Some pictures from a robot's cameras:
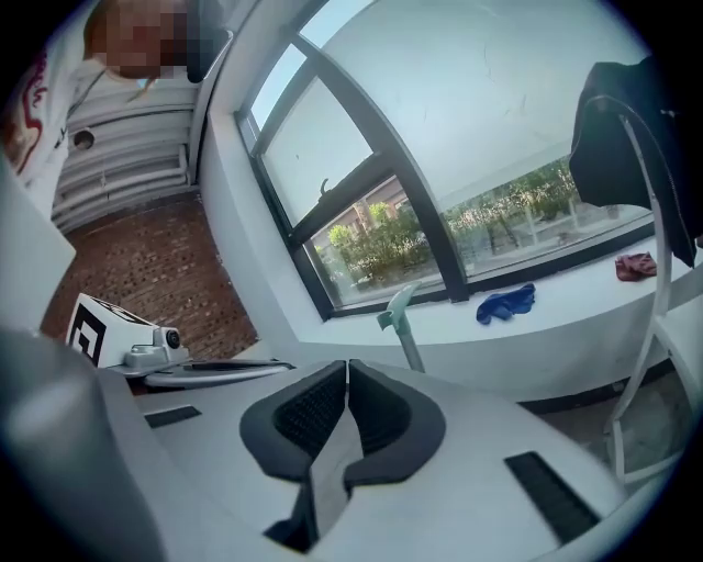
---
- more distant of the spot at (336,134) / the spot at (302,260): spot at (302,260)
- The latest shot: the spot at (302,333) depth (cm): 108
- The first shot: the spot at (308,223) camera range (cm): 103
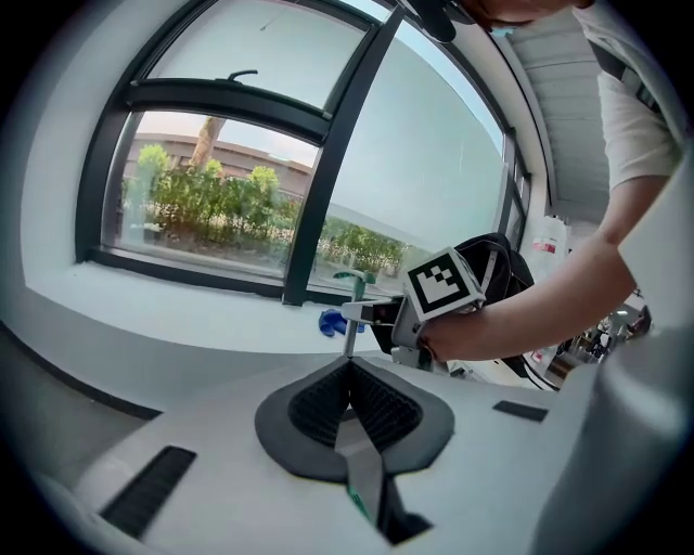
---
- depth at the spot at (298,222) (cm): 52
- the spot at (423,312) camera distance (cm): 16
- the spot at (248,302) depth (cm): 48
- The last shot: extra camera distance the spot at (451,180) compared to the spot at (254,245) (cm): 28
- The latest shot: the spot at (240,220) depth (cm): 52
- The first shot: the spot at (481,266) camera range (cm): 60
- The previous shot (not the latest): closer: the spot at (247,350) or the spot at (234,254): spot at (234,254)
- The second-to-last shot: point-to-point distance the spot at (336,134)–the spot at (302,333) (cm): 121
